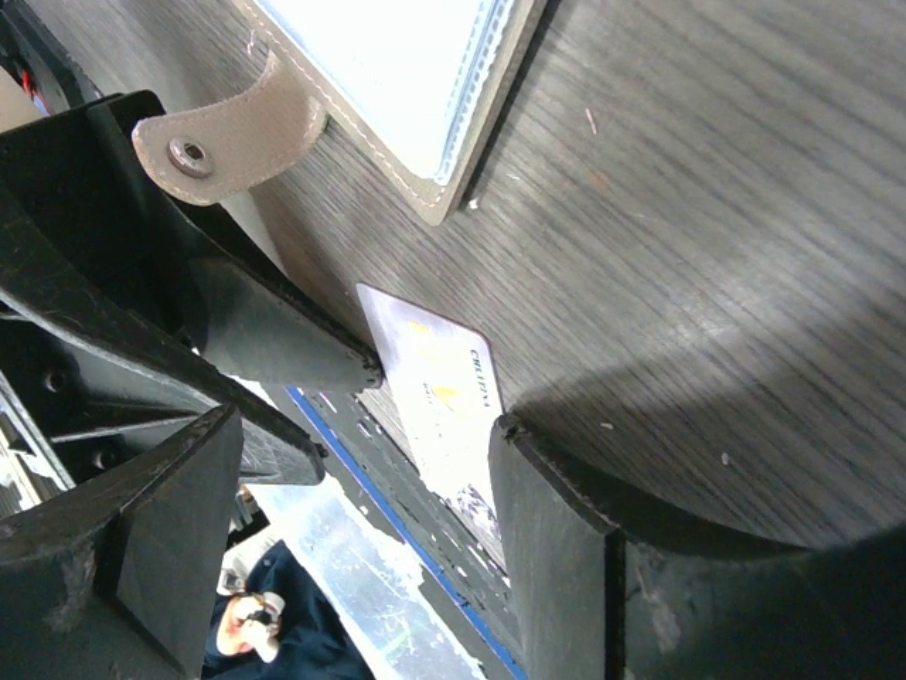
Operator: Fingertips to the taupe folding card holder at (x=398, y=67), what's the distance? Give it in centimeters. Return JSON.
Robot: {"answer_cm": 8.3}
